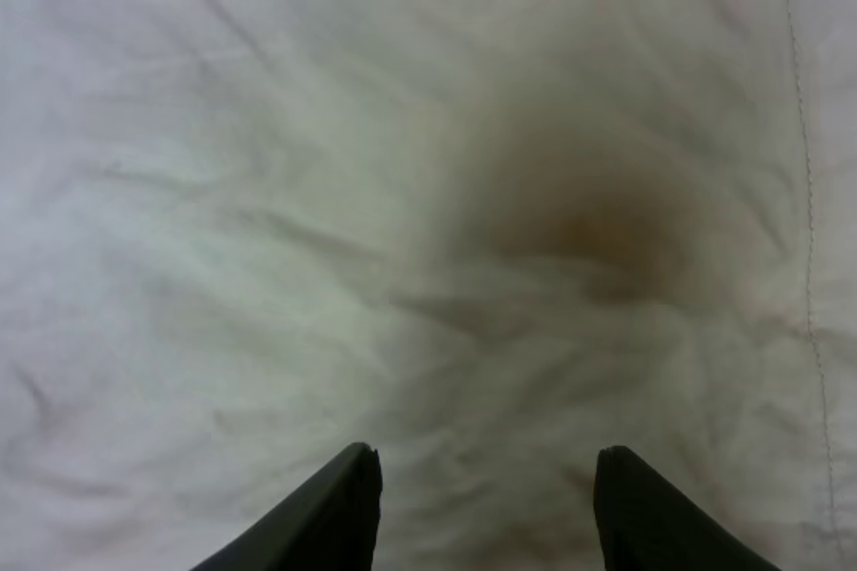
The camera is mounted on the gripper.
What vertical offset, in the gripper frame, lies between the cloth at x=499, y=235 and the gripper's approach axis?
Options: up: 2.6 cm | down: 2.6 cm
Answer: up: 2.6 cm
How far ahead of your fingertips is the cloth at x=499, y=235, counting only the way the gripper faces?
Options: 10.0 cm | 5.8 cm
Answer: 5.8 cm
How far to the side of the end effector does the cloth at x=499, y=235 lie? Report lengths in centimeters.
Answer: right: 0.3 cm
